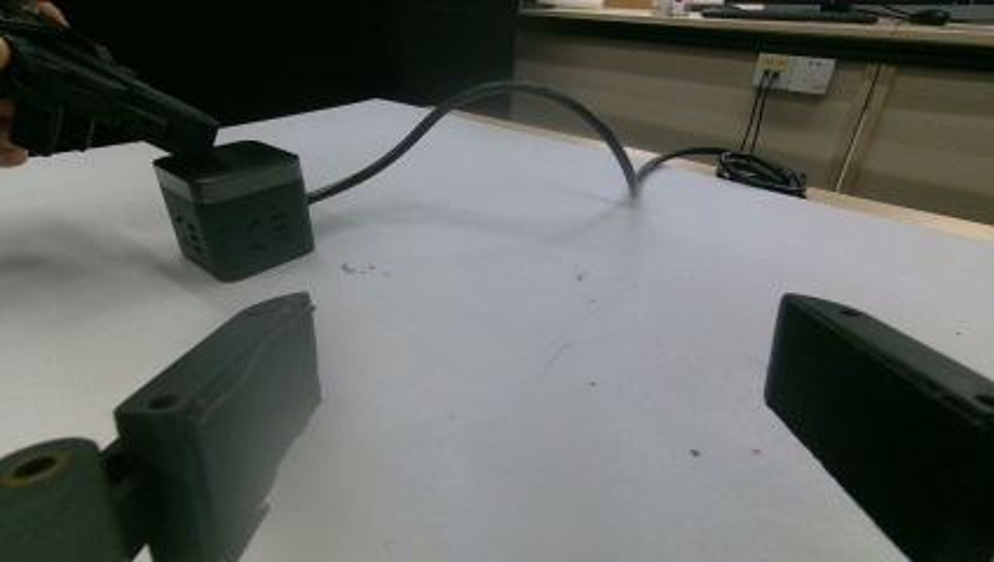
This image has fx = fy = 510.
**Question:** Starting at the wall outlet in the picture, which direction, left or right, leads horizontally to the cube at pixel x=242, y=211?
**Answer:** Left.

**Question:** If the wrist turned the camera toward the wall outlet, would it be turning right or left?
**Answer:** Right.

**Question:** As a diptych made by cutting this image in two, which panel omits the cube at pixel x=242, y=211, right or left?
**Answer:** Right.

